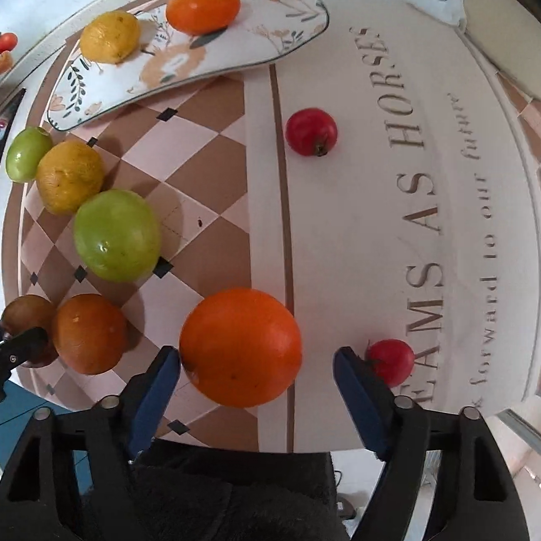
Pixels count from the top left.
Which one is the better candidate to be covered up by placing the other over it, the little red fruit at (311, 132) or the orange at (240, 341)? the little red fruit
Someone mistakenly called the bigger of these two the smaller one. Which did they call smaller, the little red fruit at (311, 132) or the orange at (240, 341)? the orange
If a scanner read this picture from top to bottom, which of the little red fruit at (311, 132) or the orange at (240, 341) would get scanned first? the little red fruit
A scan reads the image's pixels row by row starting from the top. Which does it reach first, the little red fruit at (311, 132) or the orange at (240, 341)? the little red fruit
